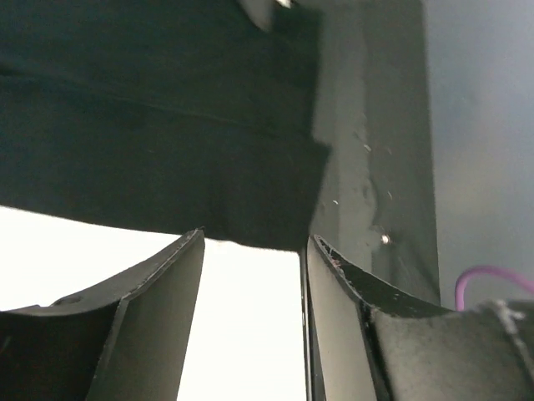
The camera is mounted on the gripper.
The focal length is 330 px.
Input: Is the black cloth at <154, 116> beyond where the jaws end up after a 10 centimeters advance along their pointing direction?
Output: yes
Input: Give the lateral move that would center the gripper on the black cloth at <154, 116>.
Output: left by 0.094 meters
